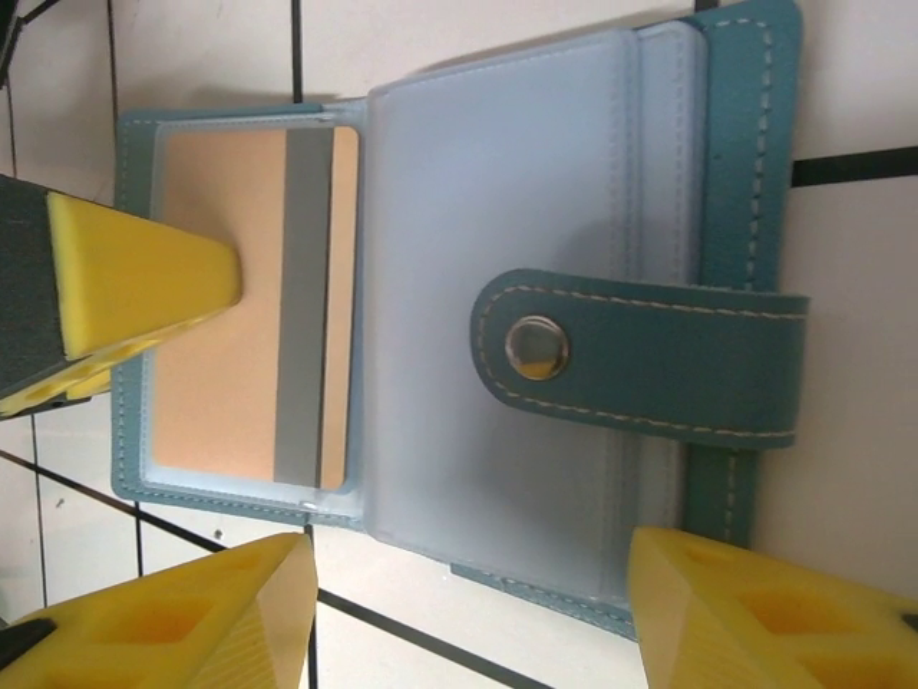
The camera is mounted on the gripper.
1. Tell me the width of the strap near (690, 365) in the real world. Reply in plain English.
I'd say 2.1 centimeters.
2. What's the overall length of the strap near (690, 365)? Reply in plain English.
4.6 centimeters or so.
